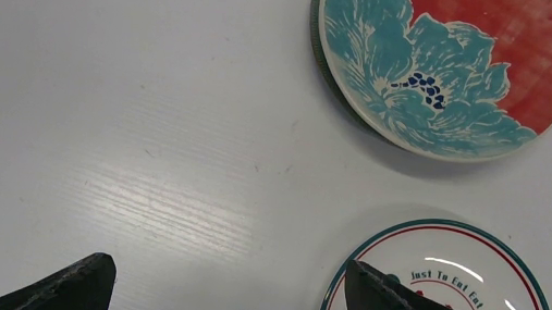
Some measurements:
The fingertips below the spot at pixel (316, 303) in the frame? Nope.
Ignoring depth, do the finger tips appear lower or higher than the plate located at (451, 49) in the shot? The finger tips are lower in the shot.
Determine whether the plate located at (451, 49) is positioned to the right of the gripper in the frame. Yep.
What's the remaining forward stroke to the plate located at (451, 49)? 0.249 m ahead.
